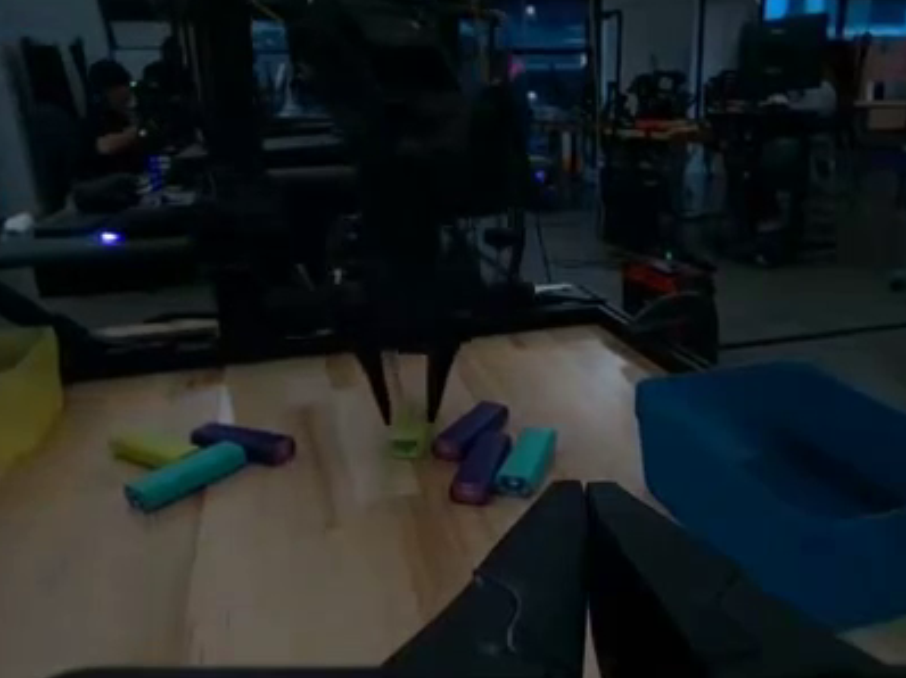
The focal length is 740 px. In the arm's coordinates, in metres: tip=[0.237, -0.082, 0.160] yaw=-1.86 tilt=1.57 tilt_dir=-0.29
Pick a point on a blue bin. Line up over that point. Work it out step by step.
Blue bin: at (834, 494)
Spot straight below the gripper: below the image
Error right in the image ≈ 0.181 m
Error up in the image ≈ 0.303 m
Image right, in the arm's axes = (cos(yaw), sin(yaw)) = (cos(-1.86), sin(-1.86)) = (-0.285, -0.958)
Image up, in the arm's axes = (-sin(yaw), cos(yaw)) = (0.958, -0.285)
Move = error right × image right + error up × image up = 0.181 × (-0.285, -0.958) + 0.303 × (0.958, -0.285) = (0.239, -0.260) m
Goal = tip + move = (0.237, -0.082) + (0.239, -0.260) = (0.476, -0.342) m
Distance to move = √(0.239² + (-0.260)²) = 0.353 m
Lined up before the move (within 0.02 m)? 0.353 ≥ 0.02, so no
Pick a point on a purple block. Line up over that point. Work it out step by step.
Purple block: at (486, 419)
Spot straight below the gripper: below the image
Error right in the image ≈ -0.034 m
Error up in the image ≈ 0.406 m
Image right, in the arm's axes = (cos(yaw), sin(yaw)) = (cos(-1.86), sin(-1.86)) = (-0.285, -0.958)
Image up, in the arm's axes = (-sin(yaw), cos(yaw)) = (0.958, -0.285)
Move = error right × image right + error up × image up = -0.034 × (-0.285, -0.958) + 0.406 × (0.958, -0.285) = (0.399, -0.083) m
Goal = tip + move = (0.237, -0.082) + (0.399, -0.083) = (0.636, -0.165) m
Distance to move = √(0.399² + (-0.083)²) = 0.408 m
Lined up before the move (within 0.02 m)? 0.408 ≥ 0.02, so no
